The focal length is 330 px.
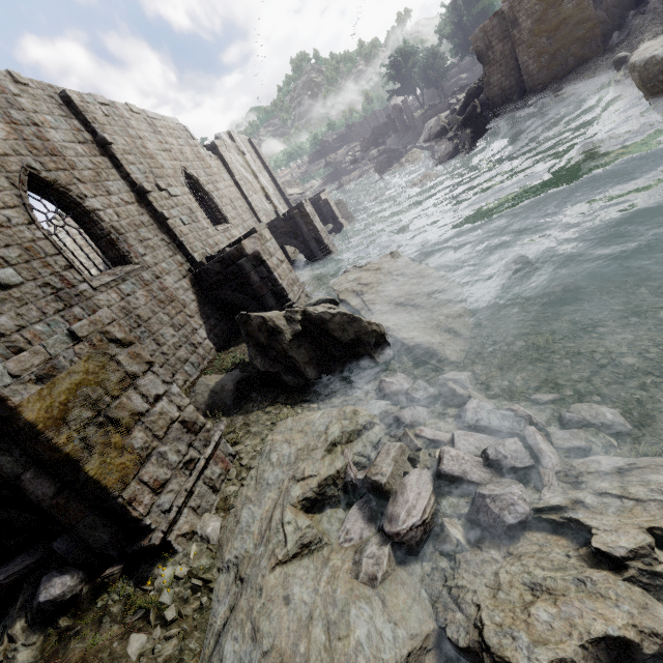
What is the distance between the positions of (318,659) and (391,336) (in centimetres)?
672

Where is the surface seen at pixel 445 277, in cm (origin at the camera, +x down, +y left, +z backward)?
(-174, -366, -1060)

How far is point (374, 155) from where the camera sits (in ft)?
206

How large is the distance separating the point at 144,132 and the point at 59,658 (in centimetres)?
1680

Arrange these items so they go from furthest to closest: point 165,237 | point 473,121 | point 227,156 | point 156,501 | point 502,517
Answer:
point 473,121 → point 227,156 → point 165,237 → point 156,501 → point 502,517

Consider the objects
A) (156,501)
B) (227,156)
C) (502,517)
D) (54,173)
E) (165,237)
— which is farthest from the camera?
(227,156)

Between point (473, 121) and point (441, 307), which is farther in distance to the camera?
point (473, 121)

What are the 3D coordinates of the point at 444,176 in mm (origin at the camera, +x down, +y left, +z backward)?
(-13037, -9549, -27906)

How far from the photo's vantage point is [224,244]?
16.1 metres

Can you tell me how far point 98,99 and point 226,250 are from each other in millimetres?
7340

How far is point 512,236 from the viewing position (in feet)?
41.8

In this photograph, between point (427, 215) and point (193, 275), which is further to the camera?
point (427, 215)

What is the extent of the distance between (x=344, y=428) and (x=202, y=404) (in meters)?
4.25

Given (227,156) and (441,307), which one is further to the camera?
(227,156)

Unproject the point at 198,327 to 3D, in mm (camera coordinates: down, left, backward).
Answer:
(-128, 4703, -11711)

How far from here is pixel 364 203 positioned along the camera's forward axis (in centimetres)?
3394

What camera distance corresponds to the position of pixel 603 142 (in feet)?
42.4

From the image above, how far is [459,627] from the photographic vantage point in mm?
3277

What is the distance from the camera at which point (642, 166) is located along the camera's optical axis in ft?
41.3

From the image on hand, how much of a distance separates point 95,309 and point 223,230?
9.38 meters

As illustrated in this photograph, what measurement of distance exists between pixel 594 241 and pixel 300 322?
30.0 ft

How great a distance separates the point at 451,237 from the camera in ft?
51.3

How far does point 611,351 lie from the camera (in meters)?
6.22
